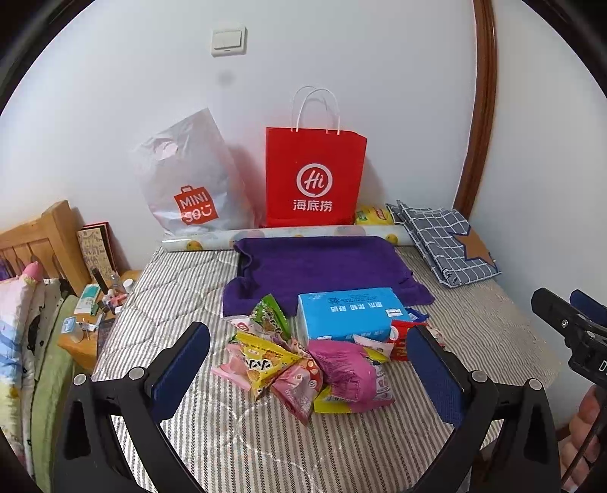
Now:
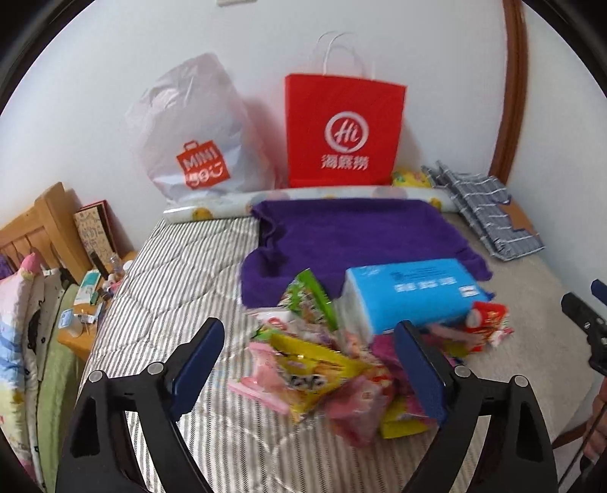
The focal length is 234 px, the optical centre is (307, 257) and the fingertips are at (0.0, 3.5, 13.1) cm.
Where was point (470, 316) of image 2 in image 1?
[392, 331]
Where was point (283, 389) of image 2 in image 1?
[247, 372]
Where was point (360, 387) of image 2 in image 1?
[295, 371]
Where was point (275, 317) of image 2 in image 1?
[242, 322]
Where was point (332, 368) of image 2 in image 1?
[276, 356]
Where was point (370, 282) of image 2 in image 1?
[312, 304]
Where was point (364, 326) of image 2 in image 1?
[306, 334]
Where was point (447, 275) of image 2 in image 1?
[376, 300]
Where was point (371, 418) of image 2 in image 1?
[304, 394]
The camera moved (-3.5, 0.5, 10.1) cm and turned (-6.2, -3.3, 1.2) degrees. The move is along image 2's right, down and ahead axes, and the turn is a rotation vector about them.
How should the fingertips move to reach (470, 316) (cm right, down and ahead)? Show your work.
In image 1: (392, 331)
Lens distortion: too large to triangulate
Estimated depth ≈ 19.0 cm
Right of the camera ≈ 16.7 cm
Down from the camera ≈ 6.1 cm
From the fingertips = (right, down, depth) - fingertips = (16.7, 6.1, 19.0) - (0.0, 3.5, 13.1) = (16.7, 2.6, 5.9) cm
Between the fingers? no
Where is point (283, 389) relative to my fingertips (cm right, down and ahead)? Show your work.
In image 1: (247, 372)
Lens distortion: large, but it has little effect on this depth
With the camera's turn undone = (247, 372) rotated by (6.2, 3.3, -1.2) degrees = (266, 342)
Shift in y = 342 - 389 = -47 px
Pixels from centre = 342 - 257 = 85 px
Depth = (focal length × move down - pixels from centre × move ahead) / shift = (234 × 0.5 - 85 × 10.1) / (-47) = (117 - 858.5) / (-47) = -741.5 / (-47) = 15.8 cm
Right of the camera ≈ -1.9 cm
Down from the camera ≈ 10.1 cm
From the fingertips = (right, down, depth) - fingertips = (-1.9, 10.1, 15.8) - (0.0, 3.5, 13.1) = (-1.9, 6.6, 2.7) cm
Between the fingers? no
